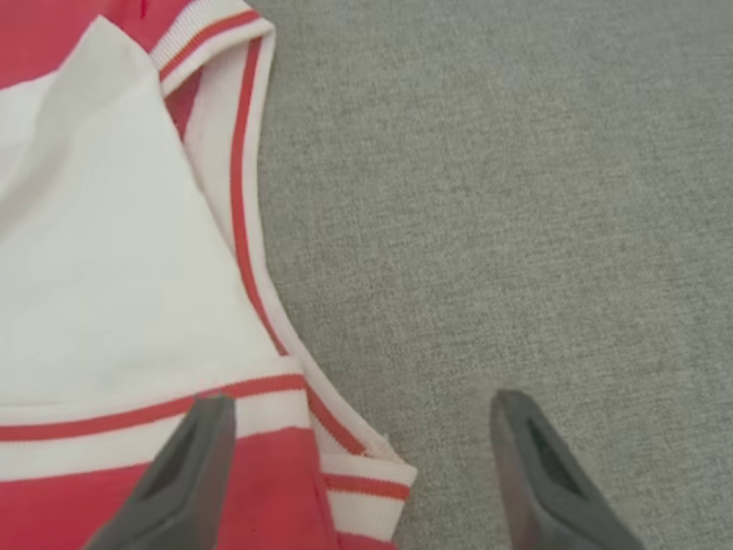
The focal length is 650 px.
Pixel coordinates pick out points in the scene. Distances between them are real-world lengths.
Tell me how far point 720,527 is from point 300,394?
0.343ft

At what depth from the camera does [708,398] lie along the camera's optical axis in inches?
6.17

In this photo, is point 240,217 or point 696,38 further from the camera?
point 696,38

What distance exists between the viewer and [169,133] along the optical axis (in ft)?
0.617

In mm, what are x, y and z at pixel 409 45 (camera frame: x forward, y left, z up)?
(221, -14, 72)

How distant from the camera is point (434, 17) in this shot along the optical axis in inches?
9.01

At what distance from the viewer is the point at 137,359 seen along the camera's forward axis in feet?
0.528

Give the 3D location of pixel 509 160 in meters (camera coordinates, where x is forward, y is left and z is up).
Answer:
(0.195, -0.042, 0.033)

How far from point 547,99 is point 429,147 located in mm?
42

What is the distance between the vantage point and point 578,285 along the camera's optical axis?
0.568 feet

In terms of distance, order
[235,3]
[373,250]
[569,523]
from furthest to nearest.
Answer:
[235,3], [373,250], [569,523]

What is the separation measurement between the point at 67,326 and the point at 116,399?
25 millimetres

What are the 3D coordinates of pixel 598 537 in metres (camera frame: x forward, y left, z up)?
(0.074, -0.029, -0.032)

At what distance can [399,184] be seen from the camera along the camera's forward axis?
7.50 inches

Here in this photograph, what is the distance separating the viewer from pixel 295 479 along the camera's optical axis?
0.440 ft

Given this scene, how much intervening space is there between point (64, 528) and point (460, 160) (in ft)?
0.468

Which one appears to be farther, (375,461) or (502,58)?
(502,58)

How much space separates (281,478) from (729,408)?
11.3 centimetres

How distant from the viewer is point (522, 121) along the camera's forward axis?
0.203 m

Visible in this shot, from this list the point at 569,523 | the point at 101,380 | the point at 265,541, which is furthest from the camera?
the point at 101,380

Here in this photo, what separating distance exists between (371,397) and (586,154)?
3.92 inches

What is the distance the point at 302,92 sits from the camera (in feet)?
0.690

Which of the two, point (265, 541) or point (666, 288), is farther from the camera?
point (666, 288)
